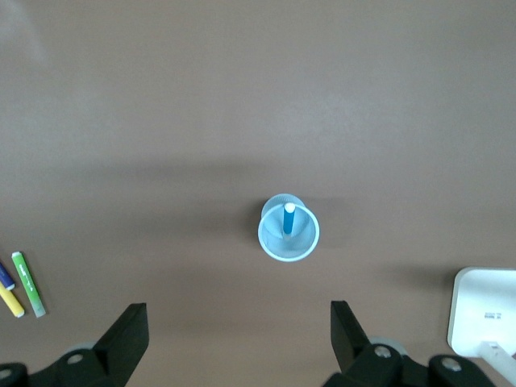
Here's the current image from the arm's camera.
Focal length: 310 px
end effector lateral offset to the blue marker at pixel (289, 209): right 2.1 in
fingertips to the blue marker at pixel (289, 209) along approach axis: 11.0 in
end effector to the light blue cup at pixel (291, 247) axial: 13.3 in
the light blue cup at pixel (291, 247) side relative to gripper (left/right): right
